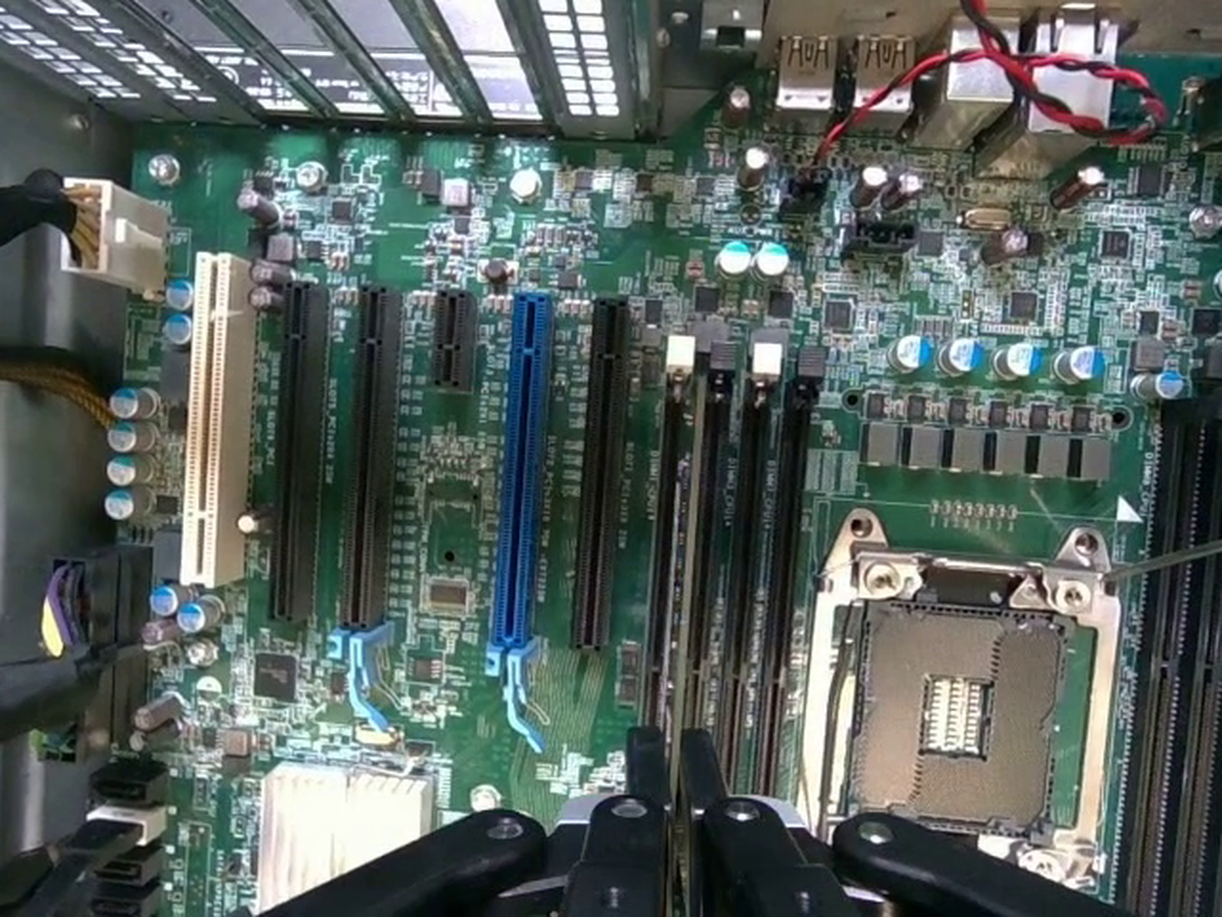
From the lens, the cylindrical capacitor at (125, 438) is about 20 cm away.
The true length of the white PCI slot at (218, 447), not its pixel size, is 9 cm.
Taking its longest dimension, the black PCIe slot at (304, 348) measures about 9 cm.
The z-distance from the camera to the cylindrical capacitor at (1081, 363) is 18 cm.
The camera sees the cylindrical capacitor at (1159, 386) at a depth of 18 cm.
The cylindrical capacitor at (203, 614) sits 20 cm from the camera.
